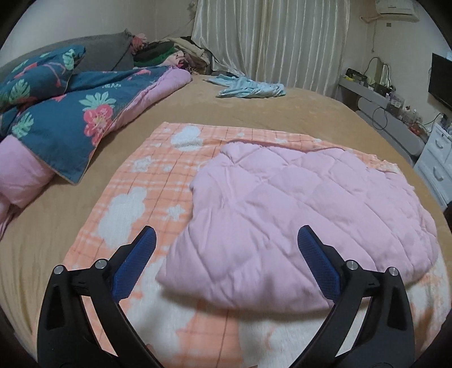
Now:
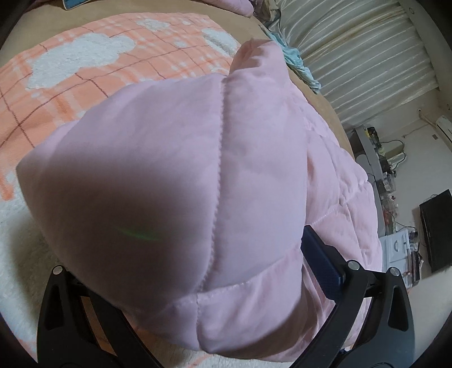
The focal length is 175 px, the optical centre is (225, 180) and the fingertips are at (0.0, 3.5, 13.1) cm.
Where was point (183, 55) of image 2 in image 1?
[175, 176]
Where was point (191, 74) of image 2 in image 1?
[188, 185]
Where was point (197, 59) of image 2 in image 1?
[184, 171]
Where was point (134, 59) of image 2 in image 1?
[153, 200]
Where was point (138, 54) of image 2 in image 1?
[153, 195]
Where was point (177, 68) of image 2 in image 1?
[178, 188]
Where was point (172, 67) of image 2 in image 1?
[175, 190]
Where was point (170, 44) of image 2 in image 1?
[162, 173]
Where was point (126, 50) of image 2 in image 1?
[144, 197]
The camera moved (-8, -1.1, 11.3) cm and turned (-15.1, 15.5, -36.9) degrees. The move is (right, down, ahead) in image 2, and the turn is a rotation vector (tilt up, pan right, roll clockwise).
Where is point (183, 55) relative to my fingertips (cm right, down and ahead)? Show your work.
Same point in image 1: (175, 176)
Lens distortion: too large to triangulate
Depth by eye ≈ 19.4 cm
Right of the camera ≈ -5.9 cm
Down from the camera ≈ -17.5 cm
From the fingertips = (right, down, depth) − fingertips = (-5.9, -17.5, 19.4) − (0.0, 3.5, 13.1) = (-5.9, -21.0, 6.3) cm
Between the fingers? no
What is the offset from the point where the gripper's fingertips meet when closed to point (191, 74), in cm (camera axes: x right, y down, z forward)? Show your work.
Same point in image 1: (188, 185)
Lens distortion: too large to triangulate
Depth by eye ≈ 19.0 cm
Right of the camera ≈ -4.3 cm
Down from the camera ≈ -13.4 cm
From the fingertips = (right, down, depth) − fingertips = (-4.3, -13.4, 19.0) − (0.0, 3.5, 13.1) = (-4.3, -16.9, 5.9) cm
Between the fingers? no
